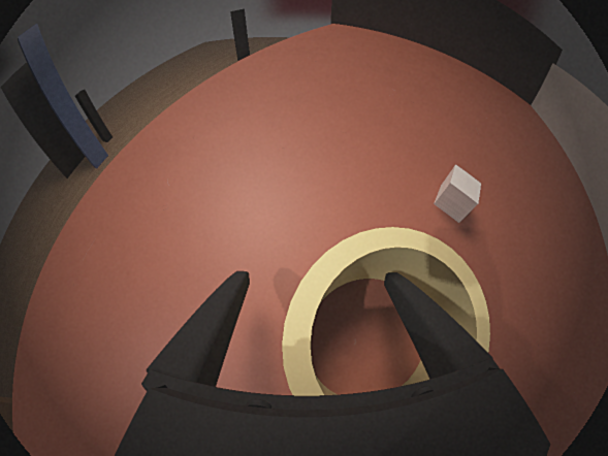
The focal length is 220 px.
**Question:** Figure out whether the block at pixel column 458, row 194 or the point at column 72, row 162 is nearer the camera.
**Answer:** The block at pixel column 458, row 194 is the nearer one.

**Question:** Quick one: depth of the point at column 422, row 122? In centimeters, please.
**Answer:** Maybe 22.4 centimeters.

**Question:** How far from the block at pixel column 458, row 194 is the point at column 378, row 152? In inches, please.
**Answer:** They're about 3.3 inches apart.

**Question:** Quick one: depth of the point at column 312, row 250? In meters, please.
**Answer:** 0.139 meters or so.

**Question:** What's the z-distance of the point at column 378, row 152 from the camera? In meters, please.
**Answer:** Close to 0.188 meters.

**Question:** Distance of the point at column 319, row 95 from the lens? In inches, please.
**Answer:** Approximately 9.5 inches.

